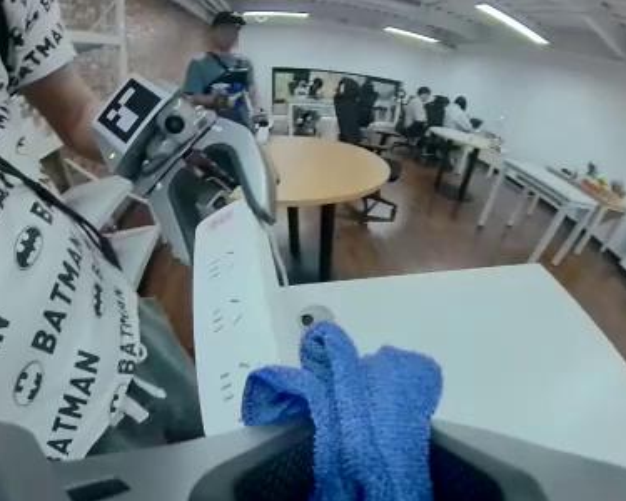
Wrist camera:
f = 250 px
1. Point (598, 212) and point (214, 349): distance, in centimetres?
approximately 355.5 centimetres
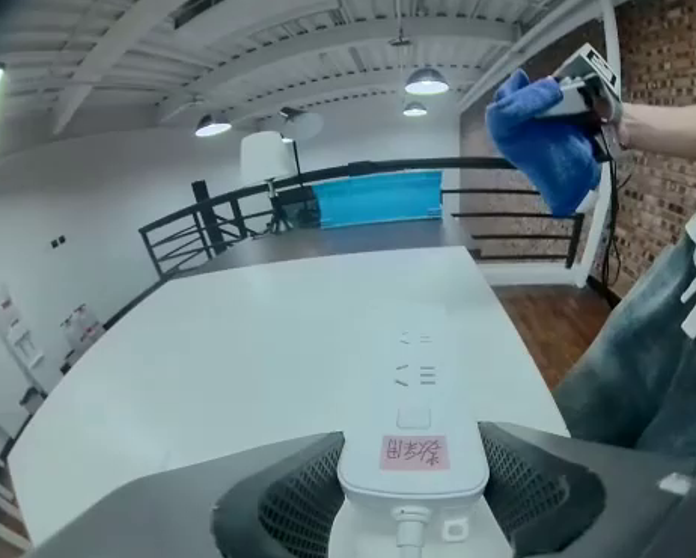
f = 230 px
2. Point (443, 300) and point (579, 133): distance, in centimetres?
approximately 24.4 centimetres
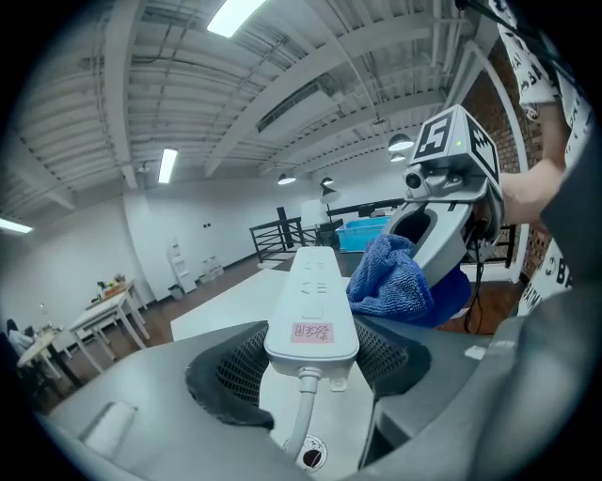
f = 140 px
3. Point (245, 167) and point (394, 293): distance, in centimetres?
approximately 517.7 centimetres
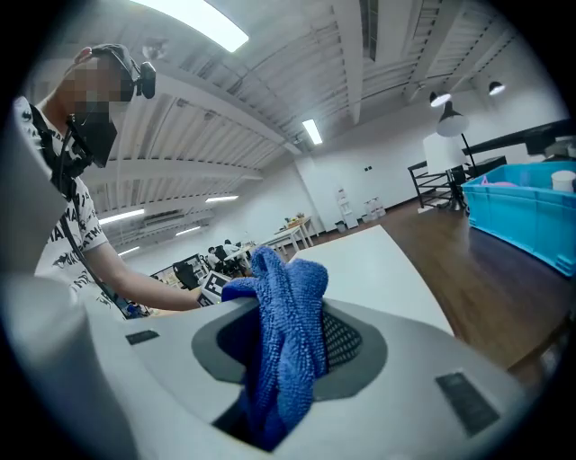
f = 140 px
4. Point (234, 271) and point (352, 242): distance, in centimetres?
approximately 432.5 centimetres
